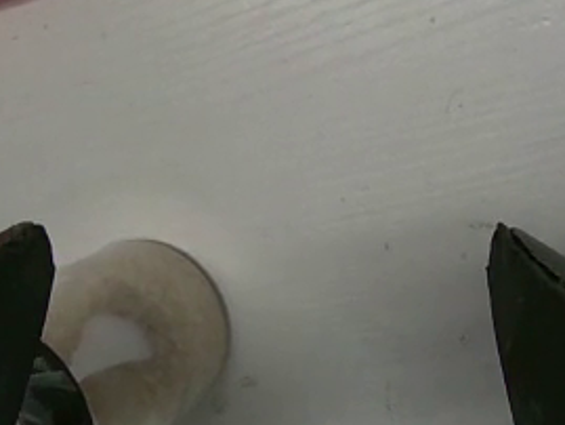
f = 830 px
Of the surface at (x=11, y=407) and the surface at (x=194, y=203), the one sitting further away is the surface at (x=194, y=203).
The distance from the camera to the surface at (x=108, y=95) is 28.9 cm.
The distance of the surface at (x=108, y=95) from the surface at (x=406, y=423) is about 15.1 cm.
